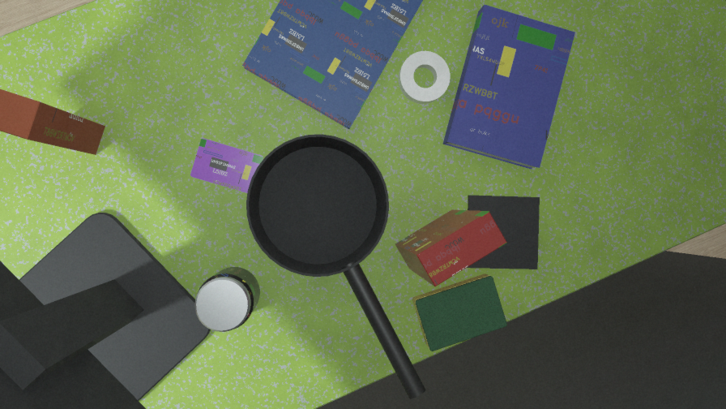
- Need depth of the sponge located at column 459, row 312 from the camera.
(1) 20 inches
(2) 30 inches
(3) 45 inches
- 2
- Is the tile located at column 514, row 229 farther from the camera than the box located at column 450, row 244, or is it the other way around?
(1) the tile
(2) the box
- 1
- Out of the pot located at column 326, row 223 and point column 469, row 381, which one is the farther away?
(1) the pot located at column 326, row 223
(2) point column 469, row 381
- 2
- Estimate the camera's range to point column 305, row 370.
(1) 59 inches
(2) 8 inches
(3) 15 inches
(4) 30 inches
- 4
